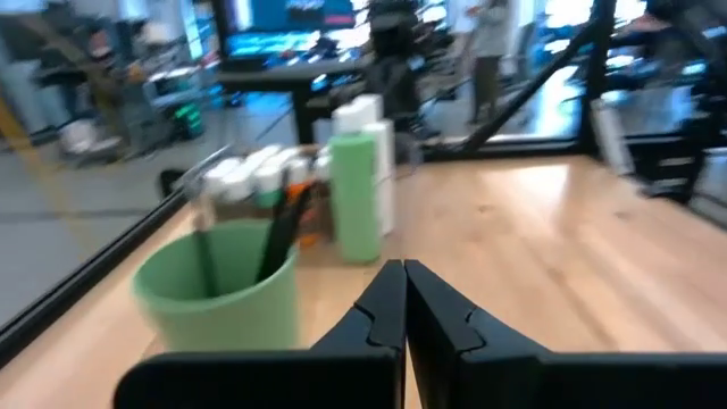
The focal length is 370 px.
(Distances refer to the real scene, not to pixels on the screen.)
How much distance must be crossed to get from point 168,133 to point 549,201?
4.736 metres

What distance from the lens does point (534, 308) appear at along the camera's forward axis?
329 millimetres

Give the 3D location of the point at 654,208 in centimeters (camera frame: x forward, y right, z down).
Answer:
(48.7, 38.5, 0.0)

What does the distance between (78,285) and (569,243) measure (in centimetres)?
54.3

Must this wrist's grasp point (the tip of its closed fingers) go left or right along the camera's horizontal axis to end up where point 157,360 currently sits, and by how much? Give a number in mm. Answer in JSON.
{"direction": "left", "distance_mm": 30}

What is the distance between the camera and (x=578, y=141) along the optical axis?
696 mm

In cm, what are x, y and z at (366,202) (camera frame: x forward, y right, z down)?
(37.6, 0.0, -0.6)

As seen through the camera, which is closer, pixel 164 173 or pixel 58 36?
pixel 164 173

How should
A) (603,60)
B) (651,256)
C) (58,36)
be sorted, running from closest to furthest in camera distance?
(651,256)
(603,60)
(58,36)

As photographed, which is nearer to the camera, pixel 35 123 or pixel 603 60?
pixel 603 60

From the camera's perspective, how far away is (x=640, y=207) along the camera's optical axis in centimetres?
49.3

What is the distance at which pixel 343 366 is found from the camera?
3.5 centimetres

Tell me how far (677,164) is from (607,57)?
264 mm

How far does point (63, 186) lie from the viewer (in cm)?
321.5

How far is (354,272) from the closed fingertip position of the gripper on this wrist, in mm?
293

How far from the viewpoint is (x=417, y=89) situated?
1.579ft

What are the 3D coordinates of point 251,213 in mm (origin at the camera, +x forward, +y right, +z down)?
(394, -123, 5)

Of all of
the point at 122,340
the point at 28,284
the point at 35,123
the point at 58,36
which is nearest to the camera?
the point at 122,340

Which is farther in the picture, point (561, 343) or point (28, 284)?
point (28, 284)

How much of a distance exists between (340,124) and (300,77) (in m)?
0.834

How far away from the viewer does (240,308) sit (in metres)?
0.180

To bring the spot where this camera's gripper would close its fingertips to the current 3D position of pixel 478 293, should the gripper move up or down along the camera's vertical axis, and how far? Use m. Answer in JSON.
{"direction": "down", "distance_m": 0.063}

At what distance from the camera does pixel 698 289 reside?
1.111 feet

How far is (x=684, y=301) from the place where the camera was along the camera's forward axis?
0.324 meters

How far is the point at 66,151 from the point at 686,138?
16.029 feet

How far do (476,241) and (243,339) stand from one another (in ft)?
1.050

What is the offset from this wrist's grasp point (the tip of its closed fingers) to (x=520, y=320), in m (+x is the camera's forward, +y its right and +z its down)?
(0.208, 0.124, 0.078)
